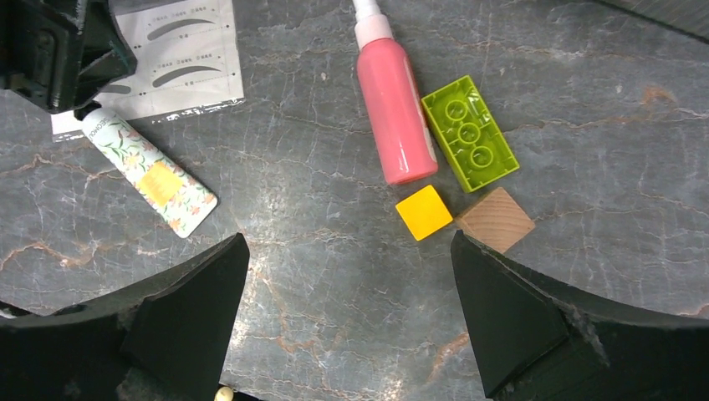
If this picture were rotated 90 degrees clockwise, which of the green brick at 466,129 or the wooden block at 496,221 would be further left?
The wooden block
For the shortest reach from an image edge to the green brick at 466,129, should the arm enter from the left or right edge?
Right
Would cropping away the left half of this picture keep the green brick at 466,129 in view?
Yes
